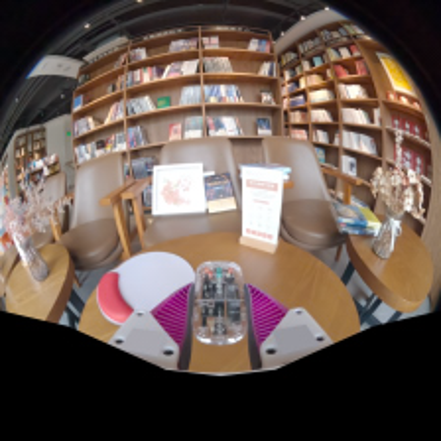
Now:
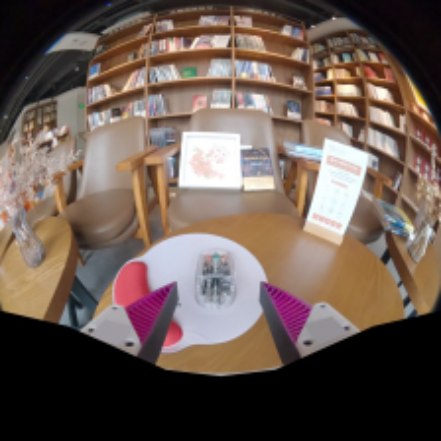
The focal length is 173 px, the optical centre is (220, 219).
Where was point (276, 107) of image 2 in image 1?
[247, 126]
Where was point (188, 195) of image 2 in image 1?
[161, 221]
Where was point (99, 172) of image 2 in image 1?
[87, 204]
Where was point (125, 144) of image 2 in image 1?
[107, 179]
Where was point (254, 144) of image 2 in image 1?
[217, 170]
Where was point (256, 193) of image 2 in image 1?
[220, 214]
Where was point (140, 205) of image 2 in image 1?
[122, 232]
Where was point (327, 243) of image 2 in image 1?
[261, 252]
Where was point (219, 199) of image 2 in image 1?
[185, 223]
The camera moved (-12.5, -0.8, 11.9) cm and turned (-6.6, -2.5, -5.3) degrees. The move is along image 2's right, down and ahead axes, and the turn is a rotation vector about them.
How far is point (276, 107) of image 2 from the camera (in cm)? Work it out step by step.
Match in image 1: (247, 126)
Lens distortion: too large to triangulate
Depth ≈ 166.5 cm
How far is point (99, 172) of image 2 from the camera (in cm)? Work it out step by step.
Match in image 1: (87, 204)
Lens distortion: too large to triangulate
Depth ≈ 82.7 cm
